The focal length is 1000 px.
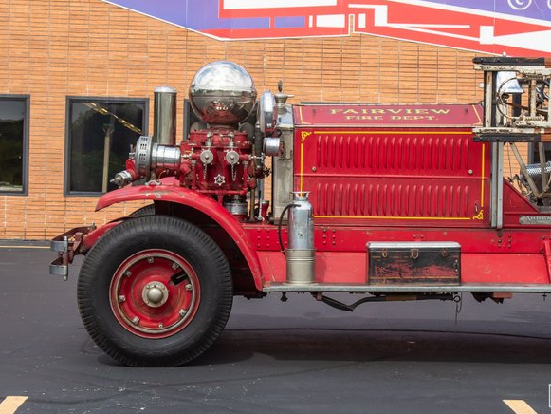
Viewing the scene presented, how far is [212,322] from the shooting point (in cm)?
659

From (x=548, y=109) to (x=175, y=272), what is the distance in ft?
8.90

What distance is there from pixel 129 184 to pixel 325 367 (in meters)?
2.04

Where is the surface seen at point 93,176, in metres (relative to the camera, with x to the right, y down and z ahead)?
(-2.84, -0.48, 15.63)

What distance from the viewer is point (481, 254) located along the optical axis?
23.0 feet

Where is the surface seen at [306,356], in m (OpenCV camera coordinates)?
(0.22, 1.07, 7.12)

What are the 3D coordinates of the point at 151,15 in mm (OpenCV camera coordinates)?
(-1903, -2929, 15278)

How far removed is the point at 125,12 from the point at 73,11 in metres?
0.80

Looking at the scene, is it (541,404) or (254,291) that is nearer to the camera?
(541,404)

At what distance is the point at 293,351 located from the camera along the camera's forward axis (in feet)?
23.9

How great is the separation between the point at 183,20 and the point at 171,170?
8376 millimetres

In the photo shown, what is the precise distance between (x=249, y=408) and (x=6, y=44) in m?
11.2

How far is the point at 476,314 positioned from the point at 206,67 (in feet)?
12.0

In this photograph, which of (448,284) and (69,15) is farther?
(69,15)

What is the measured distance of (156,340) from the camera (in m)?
6.63

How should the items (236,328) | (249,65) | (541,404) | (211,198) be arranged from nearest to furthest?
1. (541,404)
2. (211,198)
3. (236,328)
4. (249,65)

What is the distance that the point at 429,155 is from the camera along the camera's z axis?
7.13 m

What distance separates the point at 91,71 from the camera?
50.4 ft

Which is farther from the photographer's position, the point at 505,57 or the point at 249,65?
the point at 249,65

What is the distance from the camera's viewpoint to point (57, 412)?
5414 millimetres

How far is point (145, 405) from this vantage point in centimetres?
556

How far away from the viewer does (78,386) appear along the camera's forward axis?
6015 mm

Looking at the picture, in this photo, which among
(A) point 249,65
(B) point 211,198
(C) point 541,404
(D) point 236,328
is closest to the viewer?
(C) point 541,404
